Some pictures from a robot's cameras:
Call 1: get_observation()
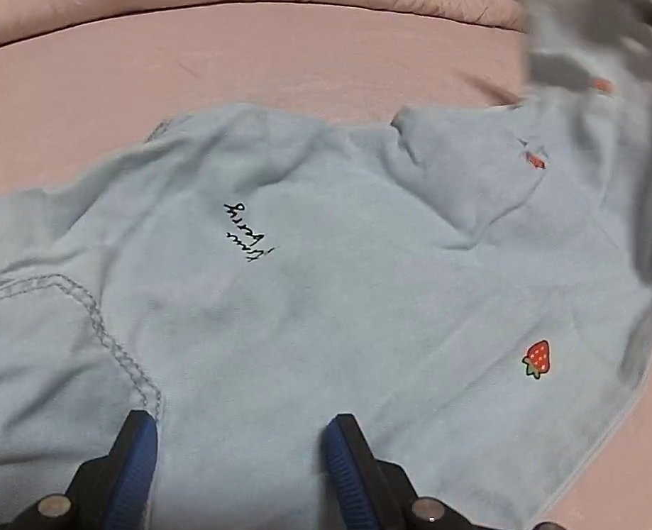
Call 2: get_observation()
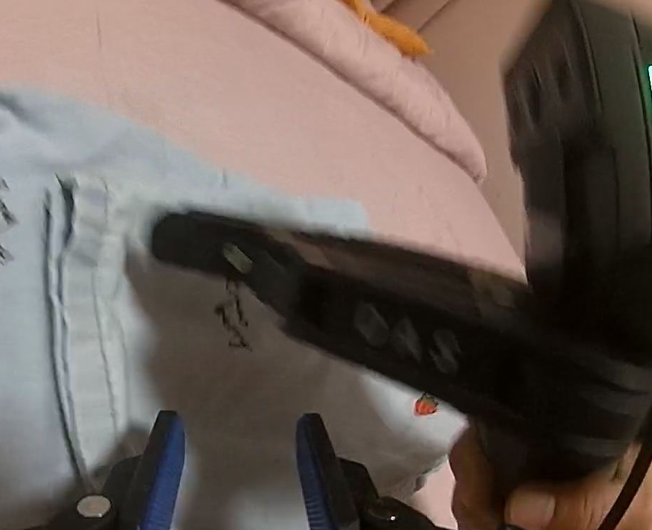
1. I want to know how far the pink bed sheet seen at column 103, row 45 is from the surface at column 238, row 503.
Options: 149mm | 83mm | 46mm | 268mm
268mm
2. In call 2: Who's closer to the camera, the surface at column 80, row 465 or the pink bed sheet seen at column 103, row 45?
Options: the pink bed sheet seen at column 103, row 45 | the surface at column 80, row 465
the surface at column 80, row 465
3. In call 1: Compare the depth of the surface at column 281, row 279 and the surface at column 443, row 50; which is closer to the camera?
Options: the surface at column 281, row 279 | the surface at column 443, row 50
the surface at column 281, row 279
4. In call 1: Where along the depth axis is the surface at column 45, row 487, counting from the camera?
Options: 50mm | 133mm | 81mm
81mm
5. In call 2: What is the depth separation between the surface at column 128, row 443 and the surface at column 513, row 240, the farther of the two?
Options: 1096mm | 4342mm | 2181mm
1096mm
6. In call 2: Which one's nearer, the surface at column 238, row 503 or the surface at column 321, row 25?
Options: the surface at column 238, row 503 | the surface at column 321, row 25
the surface at column 238, row 503
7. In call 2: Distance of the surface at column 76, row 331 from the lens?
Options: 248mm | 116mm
116mm
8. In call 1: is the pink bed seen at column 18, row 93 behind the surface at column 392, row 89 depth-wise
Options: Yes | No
No
